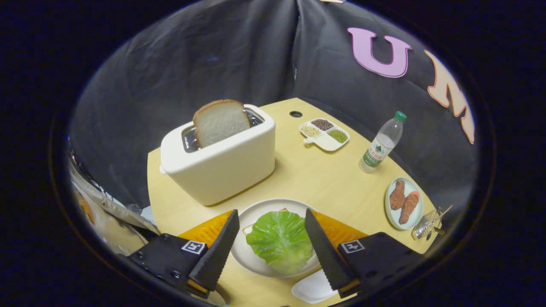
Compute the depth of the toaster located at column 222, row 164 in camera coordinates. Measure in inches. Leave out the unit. 8.3
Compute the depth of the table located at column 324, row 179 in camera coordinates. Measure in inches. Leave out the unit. 13.9
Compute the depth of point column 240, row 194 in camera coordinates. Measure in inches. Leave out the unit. 12.3
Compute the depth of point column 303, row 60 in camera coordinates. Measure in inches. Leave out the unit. 21.5
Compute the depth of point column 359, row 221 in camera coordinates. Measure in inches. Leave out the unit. 10.6
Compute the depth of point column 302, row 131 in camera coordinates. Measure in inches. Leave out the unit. 17.8
